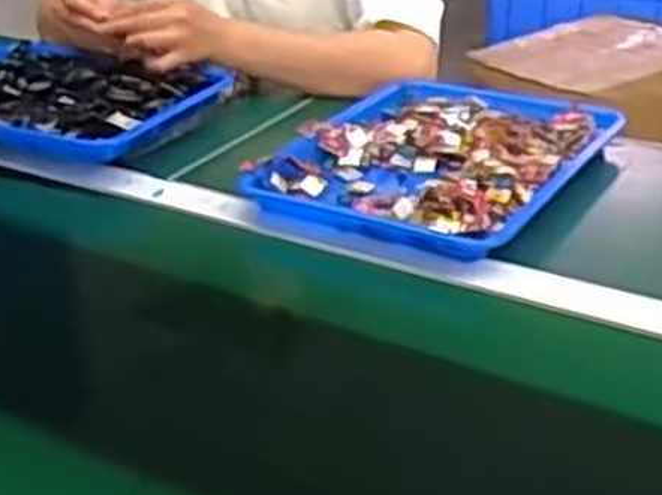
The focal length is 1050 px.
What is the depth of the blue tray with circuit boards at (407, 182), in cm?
96.9
